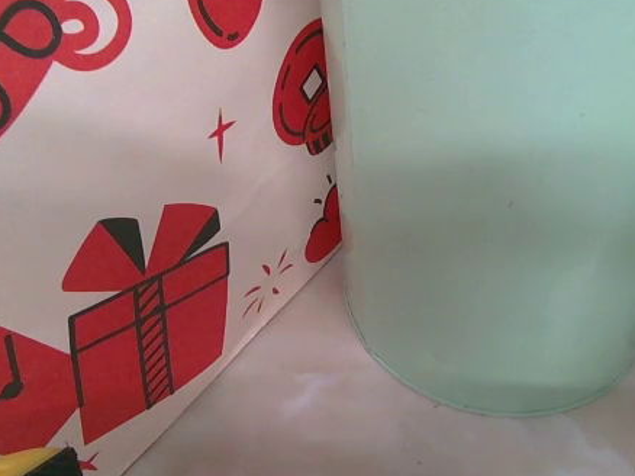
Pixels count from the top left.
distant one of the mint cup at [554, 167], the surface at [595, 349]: the surface at [595, 349]
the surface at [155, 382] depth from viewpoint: 0.156 m
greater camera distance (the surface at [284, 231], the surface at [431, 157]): the surface at [284, 231]
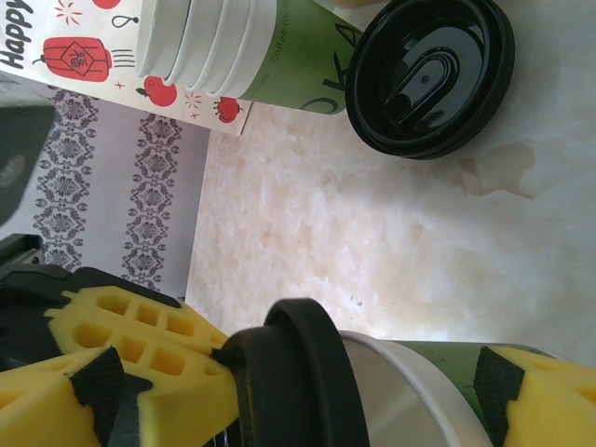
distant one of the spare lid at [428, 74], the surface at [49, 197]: the surface at [49, 197]
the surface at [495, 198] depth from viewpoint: 0.186 m
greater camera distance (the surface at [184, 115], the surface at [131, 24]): the surface at [184, 115]
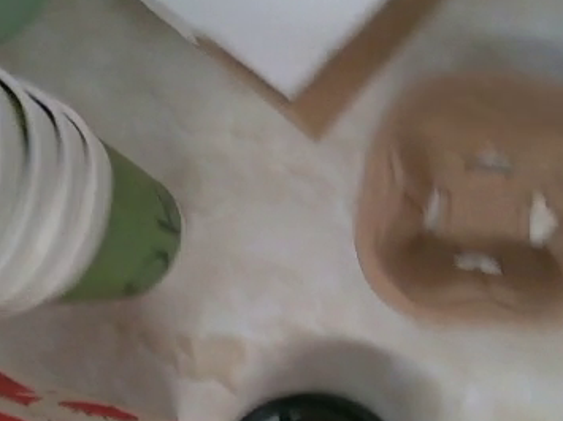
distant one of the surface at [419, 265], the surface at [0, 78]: the surface at [419, 265]
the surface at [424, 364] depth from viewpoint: 0.286 m
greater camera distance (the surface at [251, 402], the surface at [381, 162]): the surface at [251, 402]
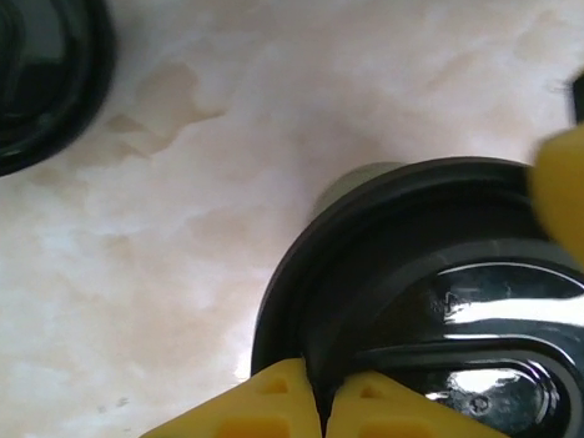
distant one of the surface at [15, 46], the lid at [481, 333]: the surface at [15, 46]
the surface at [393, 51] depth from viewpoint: 0.187 m
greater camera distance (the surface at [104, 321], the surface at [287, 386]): the surface at [104, 321]
